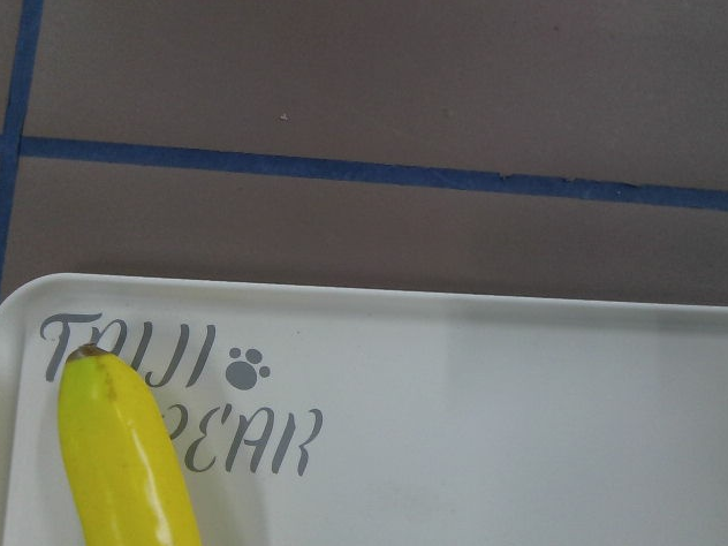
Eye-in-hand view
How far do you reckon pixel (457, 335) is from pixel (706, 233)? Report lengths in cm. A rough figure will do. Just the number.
13
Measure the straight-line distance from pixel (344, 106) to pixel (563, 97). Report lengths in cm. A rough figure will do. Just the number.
11
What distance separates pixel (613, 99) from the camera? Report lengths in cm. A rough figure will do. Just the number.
27
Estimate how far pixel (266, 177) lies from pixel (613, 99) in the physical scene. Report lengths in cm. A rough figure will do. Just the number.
18
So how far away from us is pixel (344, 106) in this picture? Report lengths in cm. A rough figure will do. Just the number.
26
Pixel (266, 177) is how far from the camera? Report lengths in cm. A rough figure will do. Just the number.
26
